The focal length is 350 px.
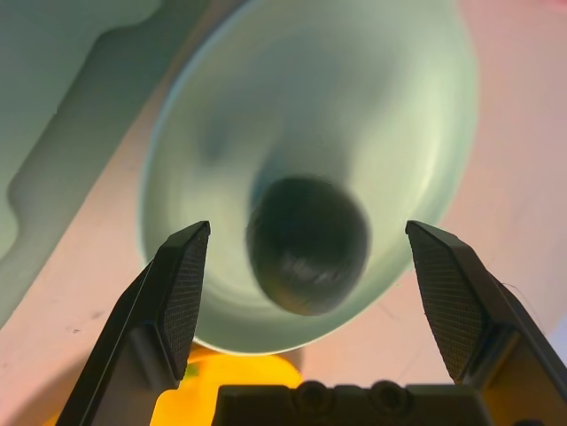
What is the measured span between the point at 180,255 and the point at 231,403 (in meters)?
0.05

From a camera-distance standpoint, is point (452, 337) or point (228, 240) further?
point (228, 240)

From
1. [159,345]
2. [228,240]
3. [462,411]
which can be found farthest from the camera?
[228,240]

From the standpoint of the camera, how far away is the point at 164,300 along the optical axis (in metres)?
0.09

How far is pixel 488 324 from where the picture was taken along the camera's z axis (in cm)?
7.7

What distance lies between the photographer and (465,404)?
0.06 metres

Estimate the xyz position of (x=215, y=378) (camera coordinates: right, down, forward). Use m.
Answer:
(-0.036, 0.095, 0.199)

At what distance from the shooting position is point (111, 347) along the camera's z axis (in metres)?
0.07

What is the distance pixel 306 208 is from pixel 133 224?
77 mm

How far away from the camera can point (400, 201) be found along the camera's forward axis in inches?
8.78

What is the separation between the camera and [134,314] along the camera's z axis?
0.264 feet

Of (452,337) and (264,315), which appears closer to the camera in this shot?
(452,337)

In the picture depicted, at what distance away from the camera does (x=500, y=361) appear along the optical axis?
7.8 cm

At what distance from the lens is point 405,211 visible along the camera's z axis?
0.754ft

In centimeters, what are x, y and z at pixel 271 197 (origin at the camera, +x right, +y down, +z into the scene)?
(-0.4, -0.7, 17.1)

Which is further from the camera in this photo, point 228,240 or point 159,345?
point 228,240

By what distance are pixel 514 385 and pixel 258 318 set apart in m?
0.14

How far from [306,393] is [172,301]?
0.04 m

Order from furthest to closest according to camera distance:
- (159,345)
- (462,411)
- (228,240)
(228,240), (159,345), (462,411)

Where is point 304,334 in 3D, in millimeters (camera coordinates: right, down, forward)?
(15, 71, 205)

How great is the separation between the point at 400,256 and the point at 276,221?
0.354ft

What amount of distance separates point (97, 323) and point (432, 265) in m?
0.14

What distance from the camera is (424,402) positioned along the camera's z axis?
0.06 metres
